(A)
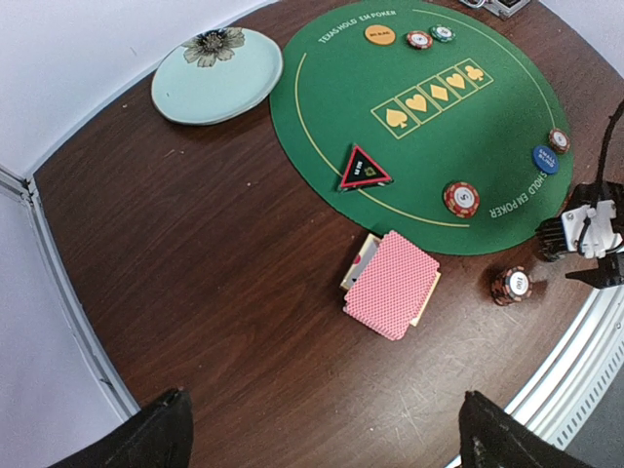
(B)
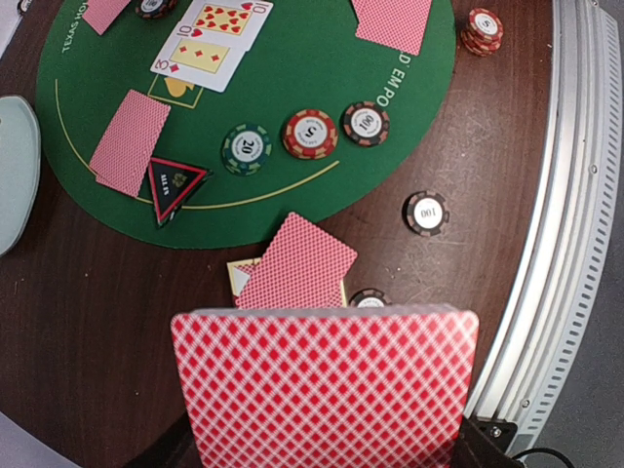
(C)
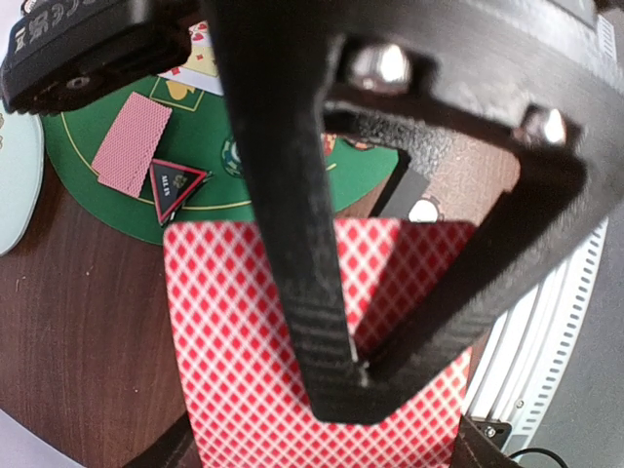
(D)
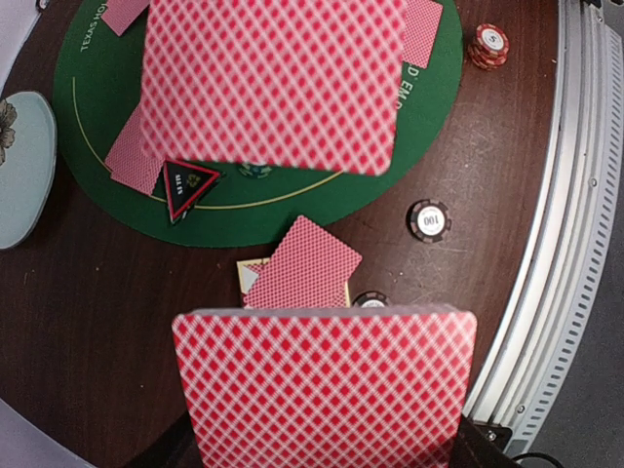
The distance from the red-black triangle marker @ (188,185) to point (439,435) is 27 centimeters.
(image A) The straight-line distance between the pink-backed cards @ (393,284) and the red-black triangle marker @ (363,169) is 14 centimeters.
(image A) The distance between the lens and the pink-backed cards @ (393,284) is 32 centimeters.
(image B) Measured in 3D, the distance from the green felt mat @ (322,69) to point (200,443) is 29 centimeters.
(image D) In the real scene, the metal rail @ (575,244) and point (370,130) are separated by 36 centimeters, point to point.
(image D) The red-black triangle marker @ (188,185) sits 28 centimeters from the camera.
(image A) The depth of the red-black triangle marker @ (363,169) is 38 centimeters.
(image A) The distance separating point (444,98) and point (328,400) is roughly 43 centimeters.
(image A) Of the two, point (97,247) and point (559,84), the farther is point (559,84).
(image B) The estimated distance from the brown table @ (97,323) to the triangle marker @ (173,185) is 17 centimeters.
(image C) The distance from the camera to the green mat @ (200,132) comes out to 28 centimeters.
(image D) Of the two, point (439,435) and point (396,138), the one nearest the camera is point (439,435).
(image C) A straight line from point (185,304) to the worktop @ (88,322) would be 32 centimeters long.
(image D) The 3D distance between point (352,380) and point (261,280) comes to 22 centimeters.
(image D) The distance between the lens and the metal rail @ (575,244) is 29 centimeters.
